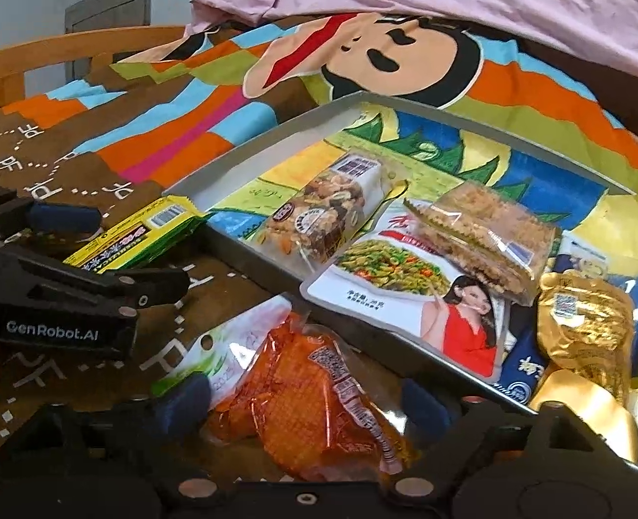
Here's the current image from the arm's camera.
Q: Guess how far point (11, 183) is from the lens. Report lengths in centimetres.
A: 25.1 cm
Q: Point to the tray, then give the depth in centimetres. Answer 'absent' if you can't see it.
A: (253, 268), 20.1 cm
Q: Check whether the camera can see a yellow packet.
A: yes
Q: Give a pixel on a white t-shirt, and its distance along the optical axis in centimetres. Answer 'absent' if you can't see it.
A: absent
